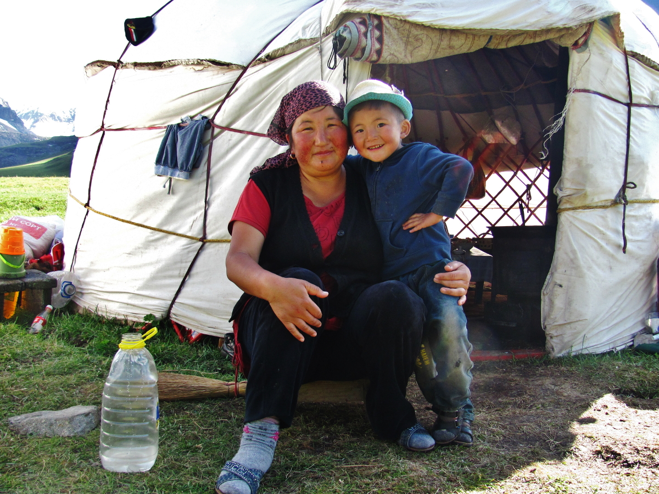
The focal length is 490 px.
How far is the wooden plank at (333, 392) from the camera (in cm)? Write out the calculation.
Edges: (298, 392), (366, 390)
True size ~ 21.9 cm
Apparent size = sqrt((366 - 298)**2 + (392 - 390)**2) = 68 px
Depth = focal length * true size / apparent size = 490 * 21.9 / 68 = 157.8 cm
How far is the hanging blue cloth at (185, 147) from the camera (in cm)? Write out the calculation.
Edges: (199, 114), (178, 178)
True size ~ 33.4 cm
Apparent size = sqrt((199 - 178)**2 + (178 - 114)**2) = 67 px
Depth = focal length * true size / apparent size = 490 * 33.4 / 67 = 244.3 cm
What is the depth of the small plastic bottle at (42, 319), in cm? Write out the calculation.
Edges: (50, 304), (32, 334)
True size ~ 17.5 cm
Apparent size = sqrt((50 - 32)**2 + (334 - 304)**2) = 35 px
Depth = focal length * true size / apparent size = 490 * 17.5 / 35 = 245.0 cm
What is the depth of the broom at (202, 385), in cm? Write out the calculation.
Edges: (157, 386), (245, 386)
True size ~ 30.8 cm
Apparent size = 245 - 157 = 88 px
Depth = focal length * true size / apparent size = 490 * 30.8 / 88 = 171.5 cm
